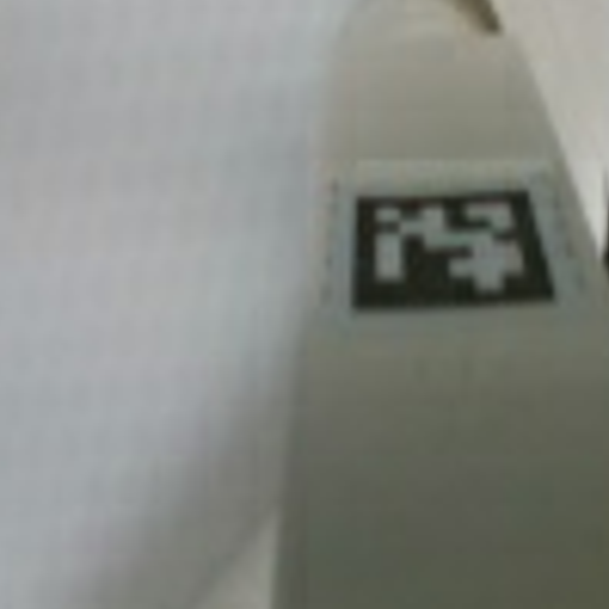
please estimate depth for the surface at 27,390
Give it in centimetres.
19.6 cm
please estimate depth for the surface at 46,341
Give it in centimetres.
19.4 cm
please estimate depth for the surface at 199,569
Give it in centimetres.
20.0 cm
please estimate depth for the surface at 46,27
Give it in centimetres.
18.2 cm
please estimate depth for the surface at 33,310
Give it in centimetres.
19.3 cm
